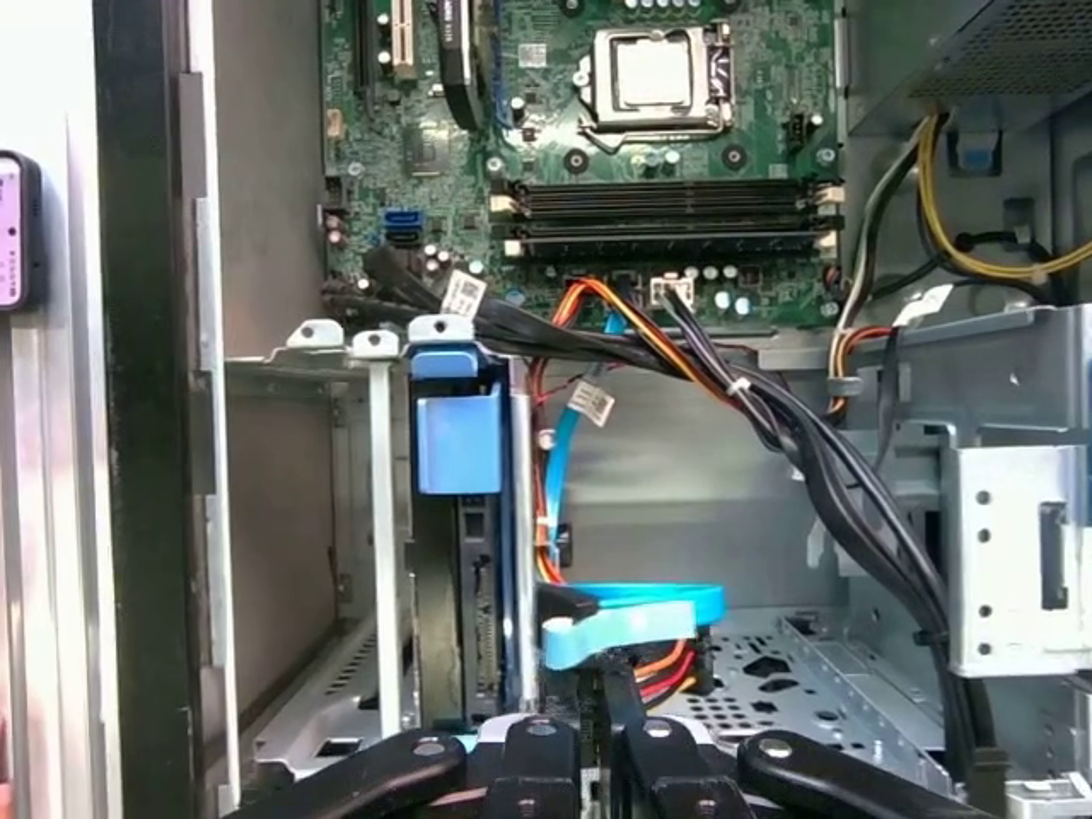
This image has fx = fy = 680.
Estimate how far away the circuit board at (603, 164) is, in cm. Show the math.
Actual span ≈ 24.4 cm
Edge pixels: (326, 164), (836, 164)
Apparent span = 836 - 326 = 510 px
Distance = focal length × actual span / apparent span = 680 × 24.4 / 510 = 32.5 cm
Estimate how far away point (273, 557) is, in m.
0.255
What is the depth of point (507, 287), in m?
0.323
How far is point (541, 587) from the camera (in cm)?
19.7
